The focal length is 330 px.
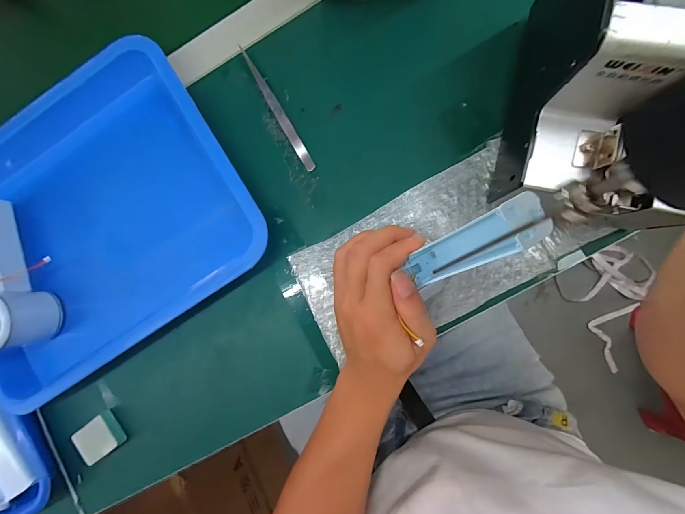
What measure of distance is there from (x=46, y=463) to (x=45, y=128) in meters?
0.35

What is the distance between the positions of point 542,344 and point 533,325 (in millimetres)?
62

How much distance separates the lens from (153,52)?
12.37 inches

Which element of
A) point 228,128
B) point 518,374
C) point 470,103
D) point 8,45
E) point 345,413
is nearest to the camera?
point 345,413

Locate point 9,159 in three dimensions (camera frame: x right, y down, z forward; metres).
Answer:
(-0.357, -0.105, 0.350)

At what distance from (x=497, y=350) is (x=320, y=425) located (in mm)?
268

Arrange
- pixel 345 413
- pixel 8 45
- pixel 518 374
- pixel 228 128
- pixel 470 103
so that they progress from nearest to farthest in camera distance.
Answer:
pixel 345 413
pixel 470 103
pixel 228 128
pixel 518 374
pixel 8 45

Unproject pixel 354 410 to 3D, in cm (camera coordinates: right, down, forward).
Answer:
(1.0, 12.7, 27.0)

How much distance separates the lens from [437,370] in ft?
1.50

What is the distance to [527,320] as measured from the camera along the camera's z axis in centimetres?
99.5

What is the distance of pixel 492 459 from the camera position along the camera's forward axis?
0.30m

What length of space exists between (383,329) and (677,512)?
22.0 centimetres

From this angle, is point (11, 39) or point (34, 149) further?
point (11, 39)

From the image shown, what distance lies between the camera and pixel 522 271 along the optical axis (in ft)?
0.97

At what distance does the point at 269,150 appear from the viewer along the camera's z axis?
0.33 meters

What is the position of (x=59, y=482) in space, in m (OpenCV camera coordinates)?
(-0.298, 0.238, 0.344)

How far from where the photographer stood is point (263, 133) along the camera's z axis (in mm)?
333

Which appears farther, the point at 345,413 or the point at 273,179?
the point at 273,179

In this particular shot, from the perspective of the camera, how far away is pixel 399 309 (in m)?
0.23

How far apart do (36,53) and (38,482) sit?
95.6 cm

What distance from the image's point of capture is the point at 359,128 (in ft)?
1.10

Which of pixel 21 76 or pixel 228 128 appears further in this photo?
pixel 21 76

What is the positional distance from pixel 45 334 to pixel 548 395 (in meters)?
0.60
